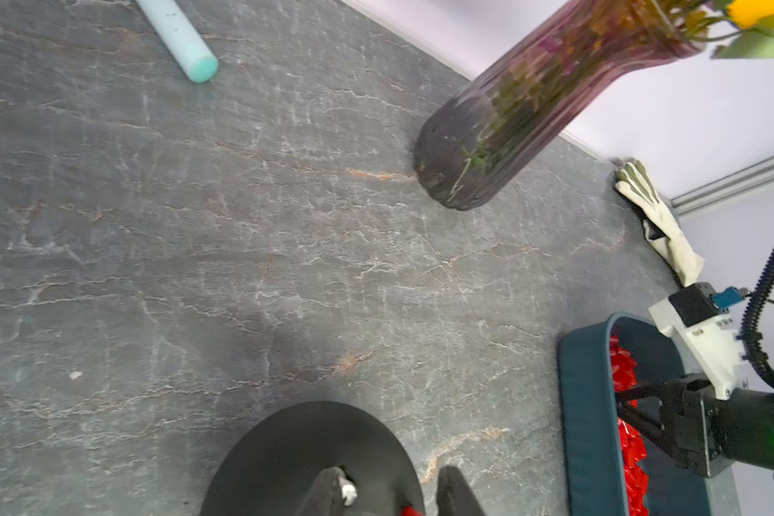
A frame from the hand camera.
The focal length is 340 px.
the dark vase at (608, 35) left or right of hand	right
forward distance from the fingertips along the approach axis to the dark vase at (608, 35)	201 millimetres
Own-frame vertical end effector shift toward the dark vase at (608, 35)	up
